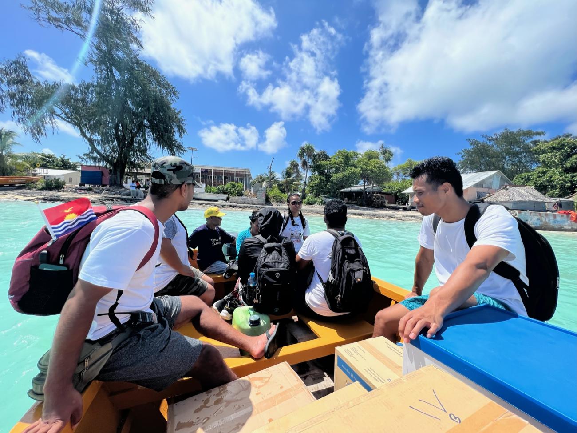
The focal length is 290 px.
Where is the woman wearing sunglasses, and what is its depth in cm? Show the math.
Location: (294, 221)
Opposite edges: (293, 192), (297, 252)
Span in pixels = √((297 − 293)² + (252 − 192)²) = 60 px
True span ≈ 58.5 cm
Distance from the camera = focal length × true span / span in pixels = 290 × 58.5 / 60 = 282.8 cm
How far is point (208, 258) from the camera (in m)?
2.534
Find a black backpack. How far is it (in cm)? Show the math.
Location: (534, 264)
Opposite edges: (471, 207), (556, 306)
Span in pixels = √((556 − 471)² + (306 − 207)²) = 130 px
True span ≈ 51.2 cm
Distance from the camera = focal length × true span / span in pixels = 290 × 51.2 / 130 = 114.2 cm
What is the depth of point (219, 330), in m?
1.412
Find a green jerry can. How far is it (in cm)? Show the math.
Location: (250, 322)
Opposite edges: (233, 312), (266, 331)
Span in pixels = √((266 − 233)² + (331 − 312)²) = 38 px
True span ≈ 20.6 cm
Distance from the camera = focal length × true span / span in pixels = 290 × 20.6 / 38 = 157.2 cm
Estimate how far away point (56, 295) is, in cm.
90.5
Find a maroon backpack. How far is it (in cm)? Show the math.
Location: (59, 264)
Opposite edges: (9, 299), (143, 207)
Span in pixels = √((143 − 9)² + (299 − 207)²) = 163 px
True span ≈ 49.7 cm
Distance from the camera = focal length × true span / span in pixels = 290 × 49.7 / 163 = 88.4 cm
